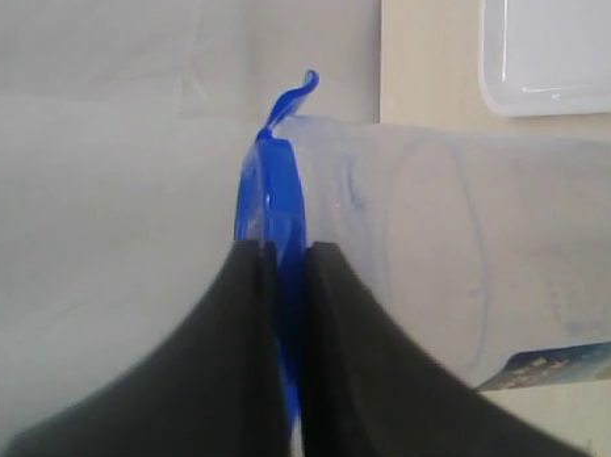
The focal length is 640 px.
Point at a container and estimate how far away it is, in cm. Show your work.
Pixel: (515, 252)
Opposite edges: (486, 386), (504, 136)
Apparent size = √((504 - 486)² + (386 - 136)²) = 251 px
Actual size ≈ 6.5 cm
Distance from the camera = focal length × actual size / apparent size = 640 × 6.5 / 251 = 16.6 cm
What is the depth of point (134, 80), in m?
0.572
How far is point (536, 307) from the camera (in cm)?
15.6
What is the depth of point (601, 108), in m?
0.293
